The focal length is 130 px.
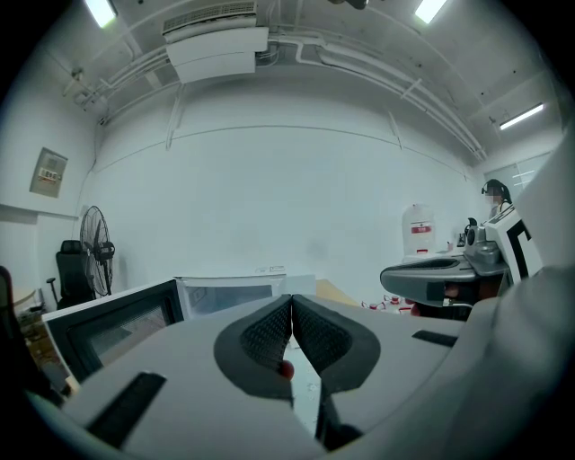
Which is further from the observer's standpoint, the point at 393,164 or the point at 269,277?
the point at 393,164

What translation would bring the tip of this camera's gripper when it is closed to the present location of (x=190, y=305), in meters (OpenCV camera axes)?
(-0.326, 0.195, 0.235)

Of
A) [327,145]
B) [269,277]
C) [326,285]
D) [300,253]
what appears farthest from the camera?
[327,145]

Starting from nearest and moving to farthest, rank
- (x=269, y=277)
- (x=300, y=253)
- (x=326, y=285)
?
(x=269, y=277), (x=326, y=285), (x=300, y=253)

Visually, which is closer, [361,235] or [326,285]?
[326,285]

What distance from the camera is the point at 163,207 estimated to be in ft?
2.962

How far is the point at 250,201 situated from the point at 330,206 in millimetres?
638

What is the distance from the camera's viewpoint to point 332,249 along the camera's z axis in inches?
41.28

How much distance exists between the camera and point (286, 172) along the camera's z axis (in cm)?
105.3

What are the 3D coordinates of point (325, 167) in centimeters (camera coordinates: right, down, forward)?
(32.2, -53.7, 110.1)

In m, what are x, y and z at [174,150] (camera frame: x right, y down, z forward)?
(-1.073, -0.741, 0.945)

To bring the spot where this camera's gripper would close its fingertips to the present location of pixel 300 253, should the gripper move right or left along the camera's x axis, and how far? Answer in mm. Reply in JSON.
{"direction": "right", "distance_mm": 81}

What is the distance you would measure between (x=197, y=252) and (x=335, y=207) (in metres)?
1.163

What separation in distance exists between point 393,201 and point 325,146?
2.858 feet

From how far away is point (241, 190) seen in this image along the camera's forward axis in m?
0.998

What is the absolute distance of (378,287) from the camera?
107.7 centimetres

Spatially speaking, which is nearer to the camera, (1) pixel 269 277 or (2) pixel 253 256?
(1) pixel 269 277

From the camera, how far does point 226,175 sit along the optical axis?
0.992 m

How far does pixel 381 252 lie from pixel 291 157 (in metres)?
1.177

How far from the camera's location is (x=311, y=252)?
3.361 feet

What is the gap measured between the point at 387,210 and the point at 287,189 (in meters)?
0.999

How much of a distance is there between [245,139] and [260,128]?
0.190 metres

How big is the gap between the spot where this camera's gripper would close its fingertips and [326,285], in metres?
0.887

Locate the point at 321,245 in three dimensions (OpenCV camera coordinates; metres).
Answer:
(0.254, 0.132, 1.039)

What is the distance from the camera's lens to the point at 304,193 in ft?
3.466

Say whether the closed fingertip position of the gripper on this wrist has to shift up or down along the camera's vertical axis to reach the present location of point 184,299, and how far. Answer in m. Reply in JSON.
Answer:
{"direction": "down", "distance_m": 0.164}
